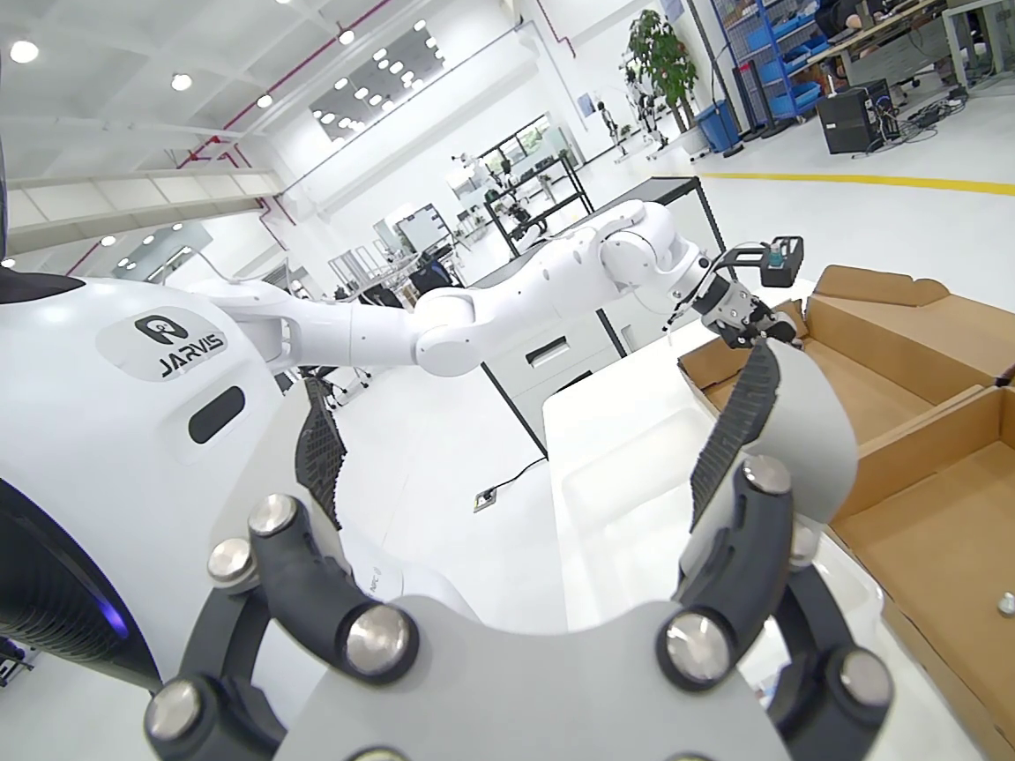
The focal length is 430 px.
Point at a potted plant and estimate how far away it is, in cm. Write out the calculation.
Location: (664, 58)
Opposite edges: (651, 80), (688, 56)
Size in pixels = sqrt((688 - 651)**2 + (80 - 56)**2) = 44 px
Actual size ~ 43.2 cm
Depth = focal length * actual size / size in pixels = 430 * 43.2 / 44 = 422.2 cm
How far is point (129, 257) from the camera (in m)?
5.754
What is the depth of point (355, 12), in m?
5.330
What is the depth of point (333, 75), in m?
5.728
